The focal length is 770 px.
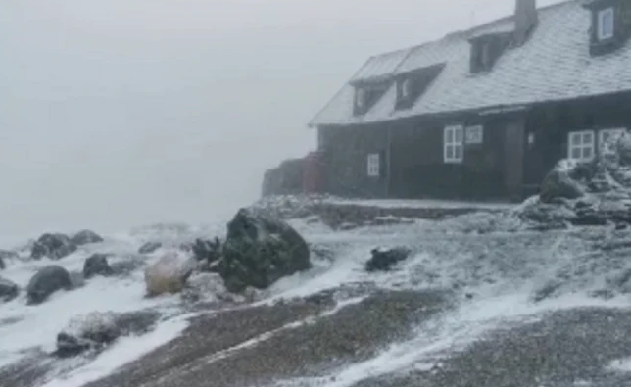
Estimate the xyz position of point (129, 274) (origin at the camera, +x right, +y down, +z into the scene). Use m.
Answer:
(-4.73, 2.07, 19.69)

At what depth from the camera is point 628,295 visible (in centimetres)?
1261

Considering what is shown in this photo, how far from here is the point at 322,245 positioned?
19994 millimetres

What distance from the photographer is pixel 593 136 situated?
23.3 meters

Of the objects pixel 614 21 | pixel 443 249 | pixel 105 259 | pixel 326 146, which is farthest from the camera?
pixel 326 146

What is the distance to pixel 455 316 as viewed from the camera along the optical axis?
42.6 feet

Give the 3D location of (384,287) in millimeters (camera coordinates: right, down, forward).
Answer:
(1385, 1886, 15507)

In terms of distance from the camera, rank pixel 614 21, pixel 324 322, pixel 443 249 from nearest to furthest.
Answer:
1. pixel 324 322
2. pixel 443 249
3. pixel 614 21

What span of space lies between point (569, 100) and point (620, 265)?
10971mm

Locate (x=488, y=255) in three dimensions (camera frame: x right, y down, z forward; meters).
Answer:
(3.63, 1.30, 16.23)

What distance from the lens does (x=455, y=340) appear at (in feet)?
37.5

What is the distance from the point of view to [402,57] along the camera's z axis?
36247 millimetres

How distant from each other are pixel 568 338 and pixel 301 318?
4916 mm

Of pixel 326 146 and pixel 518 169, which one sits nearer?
pixel 518 169

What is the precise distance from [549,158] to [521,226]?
681cm

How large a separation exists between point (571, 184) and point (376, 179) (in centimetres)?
1474

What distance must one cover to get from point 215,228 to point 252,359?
17.8 meters

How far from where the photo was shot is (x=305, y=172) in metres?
36.7

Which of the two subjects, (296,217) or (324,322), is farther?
(296,217)

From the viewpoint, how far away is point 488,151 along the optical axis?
2694 cm

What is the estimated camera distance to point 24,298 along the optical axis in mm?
19379

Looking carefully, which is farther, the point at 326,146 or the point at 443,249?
the point at 326,146

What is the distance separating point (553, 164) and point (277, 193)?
16.4 m
